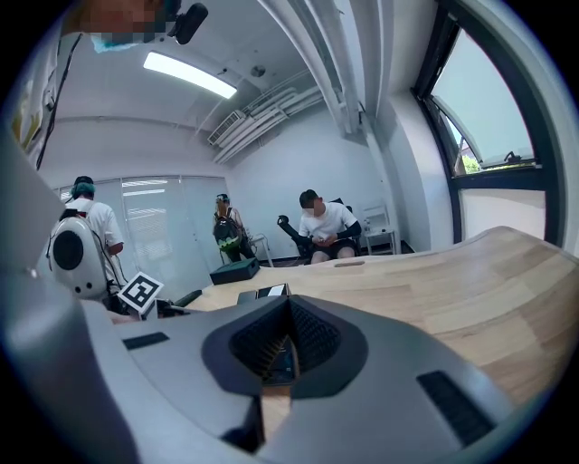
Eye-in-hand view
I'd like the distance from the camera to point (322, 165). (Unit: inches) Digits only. 87.4
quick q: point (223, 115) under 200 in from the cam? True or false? True
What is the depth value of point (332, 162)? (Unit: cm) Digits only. 212.9
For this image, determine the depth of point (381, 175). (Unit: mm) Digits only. 1482
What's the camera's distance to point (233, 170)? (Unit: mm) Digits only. 3203
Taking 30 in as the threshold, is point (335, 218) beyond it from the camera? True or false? True
